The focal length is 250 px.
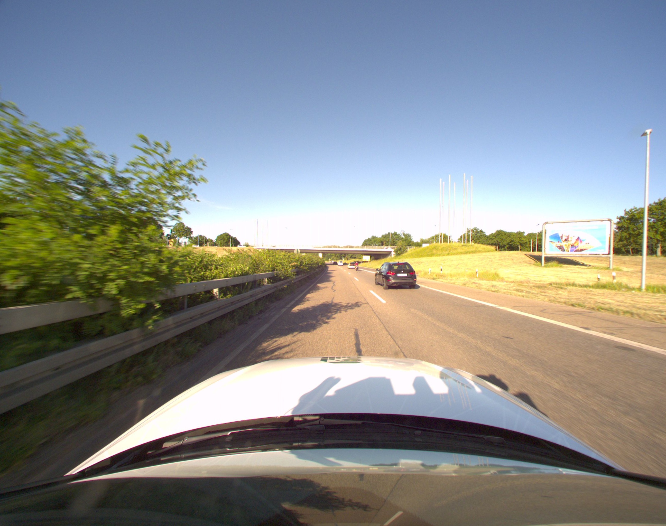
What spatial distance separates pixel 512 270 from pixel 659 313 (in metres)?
38.2

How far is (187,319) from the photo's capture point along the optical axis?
408 cm

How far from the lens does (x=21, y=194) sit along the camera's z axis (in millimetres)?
2745

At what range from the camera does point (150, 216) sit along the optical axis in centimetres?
314

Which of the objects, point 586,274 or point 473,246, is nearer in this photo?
point 586,274

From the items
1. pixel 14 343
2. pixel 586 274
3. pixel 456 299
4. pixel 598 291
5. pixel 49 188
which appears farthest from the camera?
pixel 586 274

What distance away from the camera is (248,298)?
6932mm

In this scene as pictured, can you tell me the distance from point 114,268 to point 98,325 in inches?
30.1

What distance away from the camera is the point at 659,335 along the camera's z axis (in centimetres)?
495

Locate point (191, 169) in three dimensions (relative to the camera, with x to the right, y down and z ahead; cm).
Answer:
(-205, -126, 348)

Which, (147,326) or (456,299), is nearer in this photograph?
(147,326)

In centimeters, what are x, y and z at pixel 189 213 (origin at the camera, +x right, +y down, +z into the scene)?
(-196, -64, 331)

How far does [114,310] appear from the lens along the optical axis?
2973mm

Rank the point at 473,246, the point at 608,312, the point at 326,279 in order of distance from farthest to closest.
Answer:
the point at 473,246, the point at 326,279, the point at 608,312

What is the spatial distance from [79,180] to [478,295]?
12605 mm

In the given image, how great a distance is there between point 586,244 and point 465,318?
50800 millimetres

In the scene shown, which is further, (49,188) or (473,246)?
(473,246)

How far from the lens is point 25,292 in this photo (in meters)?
2.32

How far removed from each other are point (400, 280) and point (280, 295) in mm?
6059

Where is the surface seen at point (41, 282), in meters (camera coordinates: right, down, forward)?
(-2.70, 0.19, 2.28)

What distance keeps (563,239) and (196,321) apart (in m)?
56.1

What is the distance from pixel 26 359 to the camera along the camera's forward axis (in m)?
2.03

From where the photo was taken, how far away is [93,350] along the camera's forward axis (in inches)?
98.4
